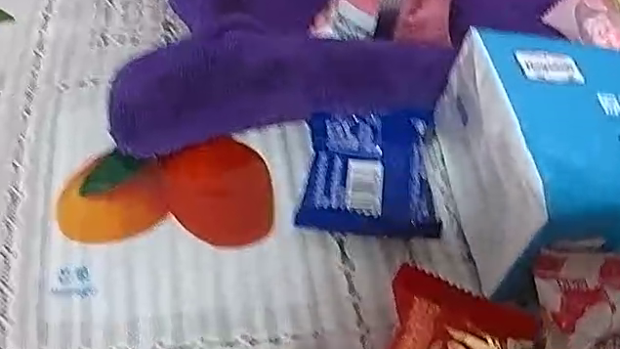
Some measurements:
Input: In image pixel coordinates, with x growing rightward, does the blue packet at (369, 182) have a larger x value than the blue tissue pack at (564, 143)? Answer in JSON.
Output: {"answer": "no"}
Input: If you ran np.fliplr on the photo, which side would the blue tissue pack appear on, left or right? Answer in JSON.
Output: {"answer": "left"}
